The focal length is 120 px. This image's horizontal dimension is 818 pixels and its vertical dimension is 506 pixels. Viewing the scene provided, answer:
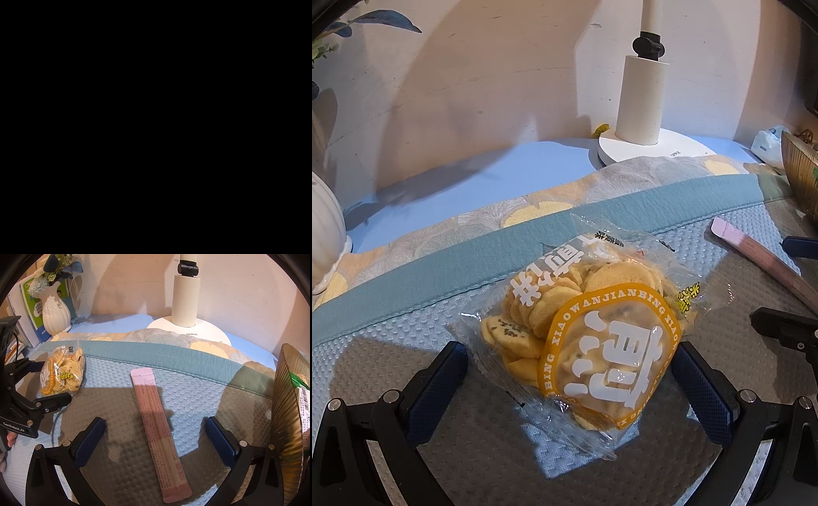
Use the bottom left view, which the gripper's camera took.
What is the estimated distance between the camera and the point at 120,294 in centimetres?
28.5

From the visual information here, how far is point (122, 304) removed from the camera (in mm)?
312

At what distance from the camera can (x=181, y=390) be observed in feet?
0.517

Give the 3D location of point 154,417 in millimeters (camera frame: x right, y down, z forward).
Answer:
(1, 38, 135)

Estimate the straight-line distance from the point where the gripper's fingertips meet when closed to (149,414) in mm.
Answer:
10

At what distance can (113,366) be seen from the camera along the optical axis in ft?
0.629

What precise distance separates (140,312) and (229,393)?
0.324 metres

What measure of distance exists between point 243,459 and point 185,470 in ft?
0.233

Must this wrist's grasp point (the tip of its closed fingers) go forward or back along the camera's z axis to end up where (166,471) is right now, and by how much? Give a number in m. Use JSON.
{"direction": "back", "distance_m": 0.030}

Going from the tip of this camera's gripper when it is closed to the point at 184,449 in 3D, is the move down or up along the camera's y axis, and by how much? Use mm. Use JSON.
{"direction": "down", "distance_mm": 34}

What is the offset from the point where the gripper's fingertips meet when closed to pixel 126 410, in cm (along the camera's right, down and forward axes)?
(-3.5, -0.3, 1.5)

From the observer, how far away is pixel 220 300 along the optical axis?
20.1cm

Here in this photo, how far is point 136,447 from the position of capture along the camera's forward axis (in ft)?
0.384

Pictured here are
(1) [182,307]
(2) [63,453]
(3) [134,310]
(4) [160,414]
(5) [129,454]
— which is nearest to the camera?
(2) [63,453]

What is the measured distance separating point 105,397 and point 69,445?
0.098 m

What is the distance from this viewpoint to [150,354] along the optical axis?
0.187 m

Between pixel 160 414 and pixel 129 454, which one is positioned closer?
pixel 129 454

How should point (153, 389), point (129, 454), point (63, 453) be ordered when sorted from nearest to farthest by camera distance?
1. point (63, 453)
2. point (129, 454)
3. point (153, 389)

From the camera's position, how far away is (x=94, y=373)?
0.181m

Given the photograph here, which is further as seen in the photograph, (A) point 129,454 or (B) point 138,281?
(B) point 138,281

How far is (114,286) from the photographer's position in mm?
264

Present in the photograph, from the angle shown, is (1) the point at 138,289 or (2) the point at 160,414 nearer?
(2) the point at 160,414

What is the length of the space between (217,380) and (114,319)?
0.362 m

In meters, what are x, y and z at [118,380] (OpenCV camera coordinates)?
(-0.053, -0.005, 0.173)

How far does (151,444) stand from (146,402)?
52 millimetres

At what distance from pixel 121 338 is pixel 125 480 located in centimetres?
23.7

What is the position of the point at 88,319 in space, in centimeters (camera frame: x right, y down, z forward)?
(-25.9, -25.3, 37.3)
